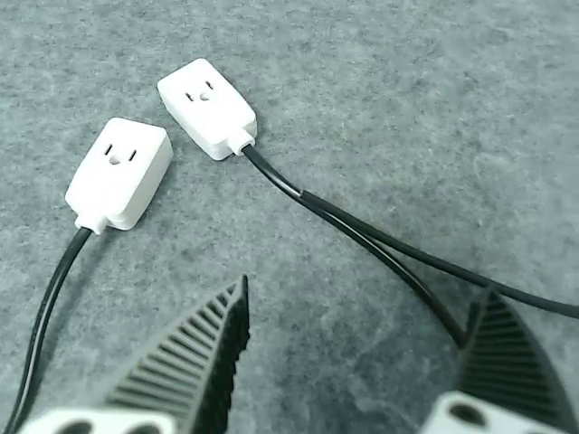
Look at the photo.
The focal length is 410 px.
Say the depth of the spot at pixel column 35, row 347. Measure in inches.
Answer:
5.8
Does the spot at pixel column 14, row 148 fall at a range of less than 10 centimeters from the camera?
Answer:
No.
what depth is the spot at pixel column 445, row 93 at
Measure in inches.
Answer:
7.8
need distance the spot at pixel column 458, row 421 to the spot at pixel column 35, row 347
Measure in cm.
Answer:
14.4
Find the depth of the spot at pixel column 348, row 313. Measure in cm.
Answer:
15.9
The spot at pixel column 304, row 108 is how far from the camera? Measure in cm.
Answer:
19.6
